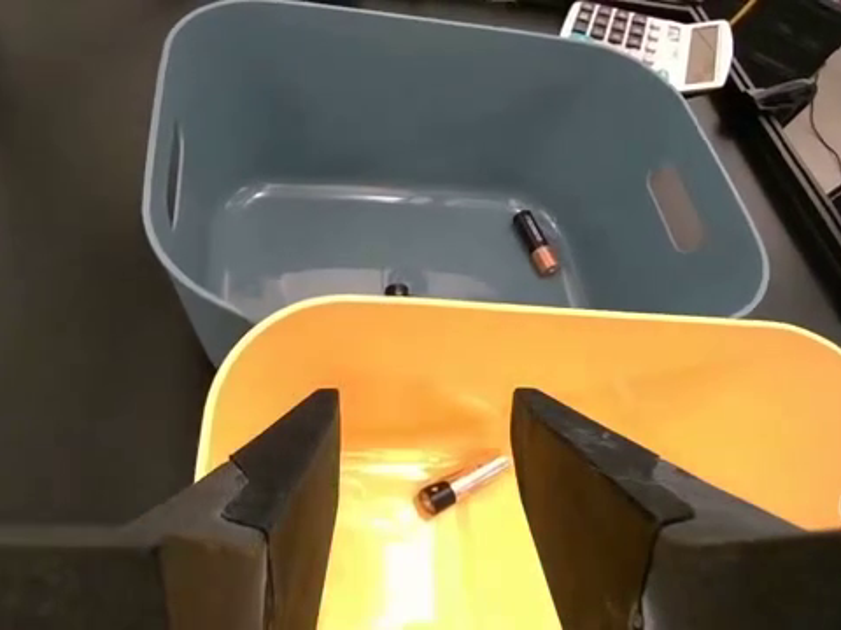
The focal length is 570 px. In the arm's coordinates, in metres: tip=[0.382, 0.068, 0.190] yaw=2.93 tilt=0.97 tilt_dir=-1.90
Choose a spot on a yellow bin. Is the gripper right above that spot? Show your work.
Yellow bin: at (309, 333)
Spot straight below the gripper: (314, 582)
Offset right in the image ≈ -0.016 m
Offset up in the image ≈ 0.067 m
Image right, in the arm's axes = (cos(yaw), sin(yaw)) = (cos(2.93), sin(2.93)) = (-0.978, 0.210)
Image up, in the arm's axes = (-sin(yaw), cos(yaw)) = (-0.210, -0.978)
Move = offset right · image right + offset up · image up = -0.016 · (-0.978, 0.210) + 0.067 · (-0.210, -0.978) = (0.002, -0.069) m
Target = tip + move = (0.382, 0.068) + (0.002, -0.069) = (0.384, -0.001) m
Length of the move = √(0.002² + (-0.069)²) = 0.069 m
Lined up (within 0.02 m)? 0.069 ≥ 0.02, so no
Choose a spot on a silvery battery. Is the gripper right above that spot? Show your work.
Silvery battery: at (461, 485)
Spot straight below the gripper: (314, 582)
Offset right in the image ≈ 0.072 m
Offset up in the image ≈ 0.046 m
Image right, in the arm's axes = (cos(yaw), sin(yaw)) = (cos(2.93), sin(2.93)) = (-0.978, 0.210)
Image up, in the arm's axes = (-sin(yaw), cos(yaw)) = (-0.210, -0.978)
Move = offset right · image right + offset up · image up = 0.072 · (-0.978, 0.210) + 0.046 · (-0.210, -0.978) = (-0.080, -0.030) m
Target = tip + move = (0.382, 0.068) + (-0.080, -0.030) = (0.302, 0.038) m
Length of the move = √((-0.080)² + (-0.030)²) = 0.085 m
Lined up (within 0.02 m)? 0.085 ≥ 0.02, so no
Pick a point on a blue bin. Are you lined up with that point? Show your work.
Blue bin: at (204, 105)
Spot straight below the gripper: (314, 582)
Offset right in the image ≈ -0.079 m
Offset up in the image ≈ 0.217 m
Image right, in the arm's axes = (cos(yaw), sin(yaw)) = (cos(2.93), sin(2.93)) = (-0.978, 0.210)
Image up, in the arm's axes = (-sin(yaw), cos(yaw)) = (-0.210, -0.978)
Move = offset right · image right + offset up · image up = -0.079 · (-0.978, 0.210) + 0.217 · (-0.210, -0.978) = (0.032, -0.229) m
Target = tip + move = (0.382, 0.068) + (0.032, -0.229) = (0.414, -0.161) m
Length of the move = √(0.032² + (-0.229)²) = 0.231 m
Lined up (within 0.02 m)? 0.231 ≥ 0.02, so no
